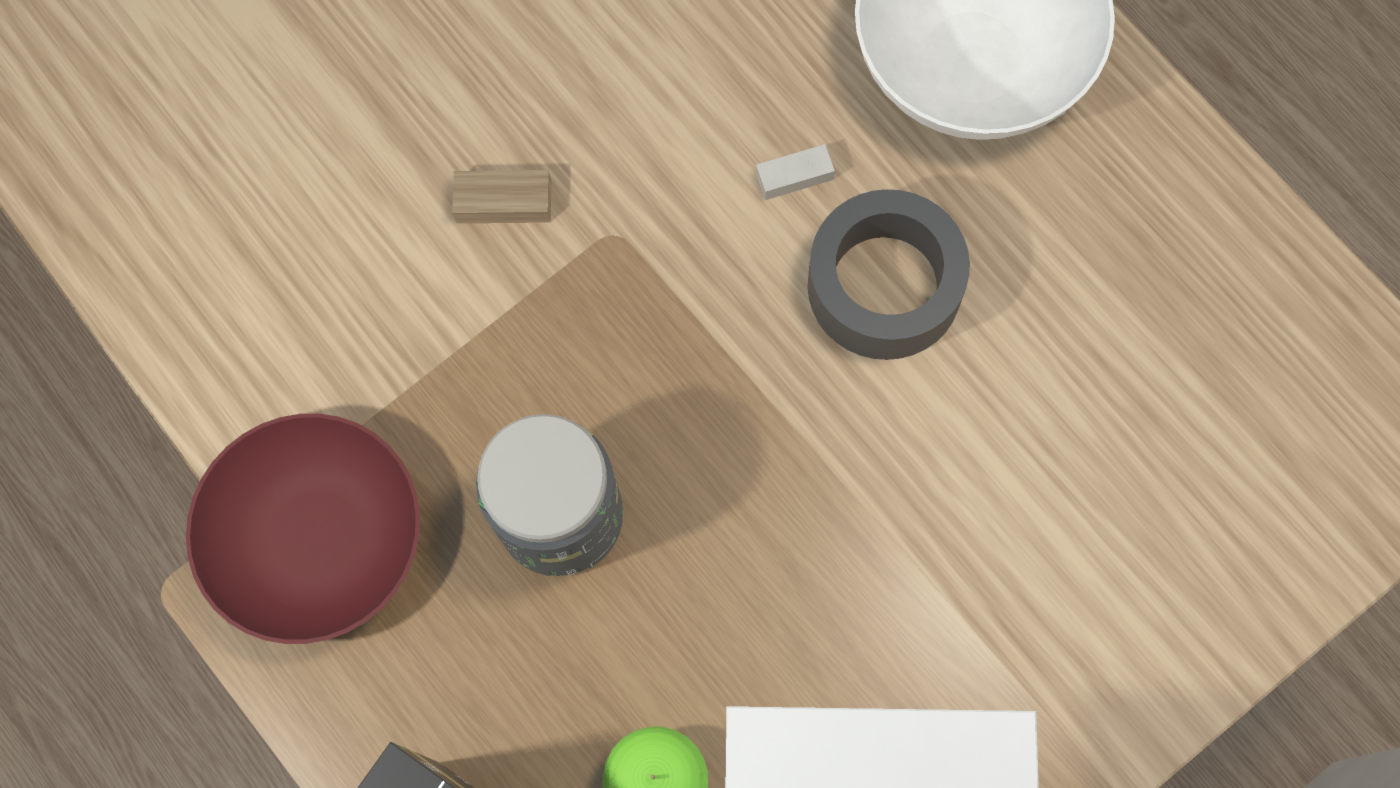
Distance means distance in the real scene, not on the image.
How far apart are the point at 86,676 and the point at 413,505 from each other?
1.119 m

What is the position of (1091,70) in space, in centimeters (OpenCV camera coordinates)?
(28.2, -23.3, 125.6)

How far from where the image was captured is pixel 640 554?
1.219 m

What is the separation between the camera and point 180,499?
7.172 feet

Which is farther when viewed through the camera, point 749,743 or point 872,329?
point 872,329

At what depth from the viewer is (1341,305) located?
125.7cm

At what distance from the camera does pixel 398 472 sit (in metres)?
1.206

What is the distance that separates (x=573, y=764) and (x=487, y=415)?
0.255 metres

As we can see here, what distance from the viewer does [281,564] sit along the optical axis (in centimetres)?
122.0

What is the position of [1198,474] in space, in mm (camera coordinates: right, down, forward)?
(351, 57, 1226)

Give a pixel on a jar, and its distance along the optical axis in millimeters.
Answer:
(550,494), 1107 millimeters

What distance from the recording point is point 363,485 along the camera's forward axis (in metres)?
1.230

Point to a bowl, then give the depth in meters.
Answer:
(302, 528), 1.227 meters

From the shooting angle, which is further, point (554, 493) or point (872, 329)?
point (872, 329)

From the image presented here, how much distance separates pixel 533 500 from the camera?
110.6cm

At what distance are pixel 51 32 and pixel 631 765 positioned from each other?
2.381ft

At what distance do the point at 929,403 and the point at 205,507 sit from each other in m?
0.513

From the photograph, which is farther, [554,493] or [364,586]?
[364,586]

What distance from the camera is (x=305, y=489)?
1234 mm
